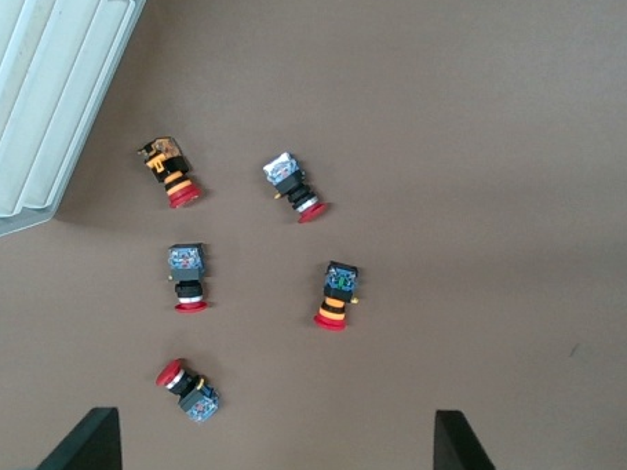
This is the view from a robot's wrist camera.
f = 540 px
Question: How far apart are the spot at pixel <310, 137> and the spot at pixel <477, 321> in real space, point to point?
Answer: 11.8 in

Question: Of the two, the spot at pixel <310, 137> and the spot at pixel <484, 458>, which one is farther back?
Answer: the spot at pixel <310, 137>

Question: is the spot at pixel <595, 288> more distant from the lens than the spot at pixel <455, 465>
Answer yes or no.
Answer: yes

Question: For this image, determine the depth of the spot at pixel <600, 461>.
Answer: 26.9 in

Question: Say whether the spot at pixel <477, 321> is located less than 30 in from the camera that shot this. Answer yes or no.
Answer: yes

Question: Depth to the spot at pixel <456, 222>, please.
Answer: 24.7 in

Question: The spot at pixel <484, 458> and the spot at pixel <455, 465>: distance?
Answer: 0.3 in

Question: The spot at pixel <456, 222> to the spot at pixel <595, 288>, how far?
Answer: 7.5 in

